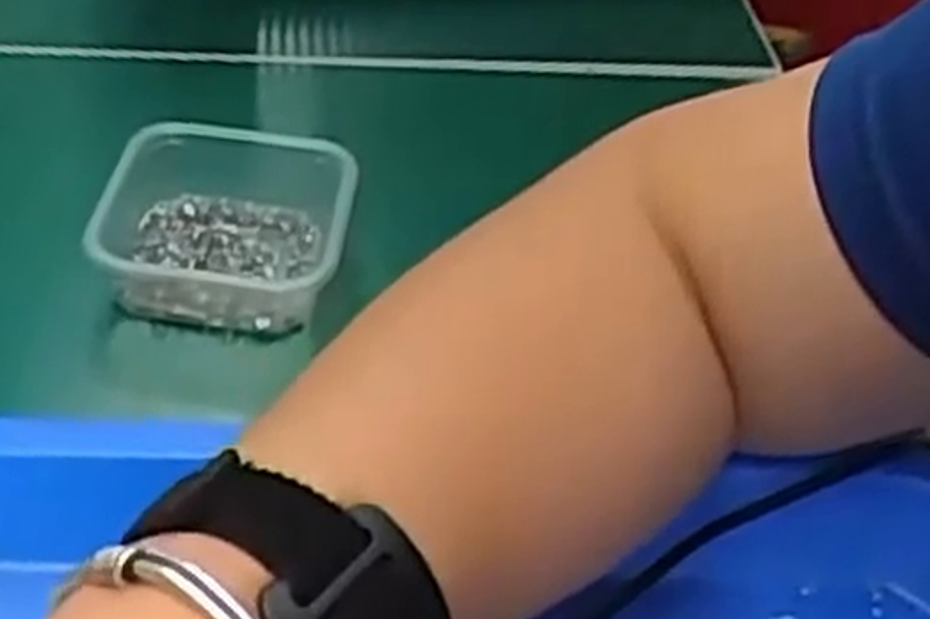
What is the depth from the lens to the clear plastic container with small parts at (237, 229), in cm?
46.0
